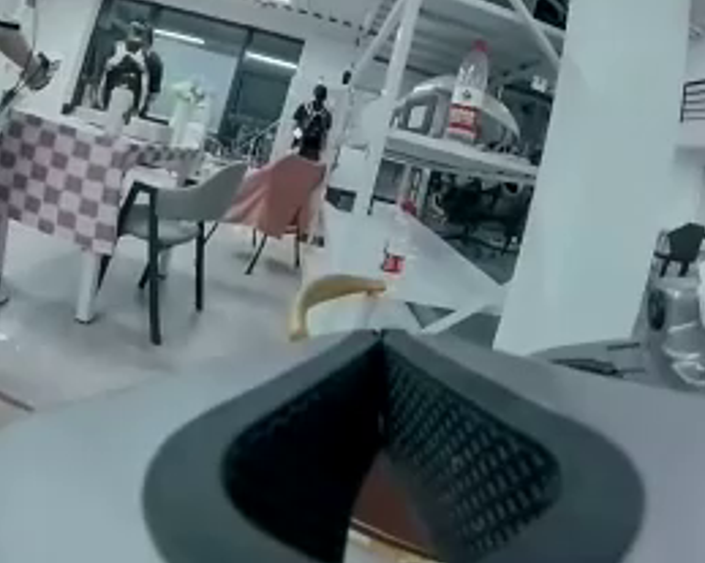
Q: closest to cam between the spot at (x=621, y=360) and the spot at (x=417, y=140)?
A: the spot at (x=621, y=360)
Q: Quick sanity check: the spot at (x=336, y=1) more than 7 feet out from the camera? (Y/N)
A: Y
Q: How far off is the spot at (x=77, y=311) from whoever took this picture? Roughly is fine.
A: about 5 feet
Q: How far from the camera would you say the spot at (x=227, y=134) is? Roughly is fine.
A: about 15 feet
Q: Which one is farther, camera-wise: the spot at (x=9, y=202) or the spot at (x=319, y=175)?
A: the spot at (x=319, y=175)
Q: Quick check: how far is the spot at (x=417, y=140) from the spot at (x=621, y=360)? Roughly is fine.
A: about 3 feet
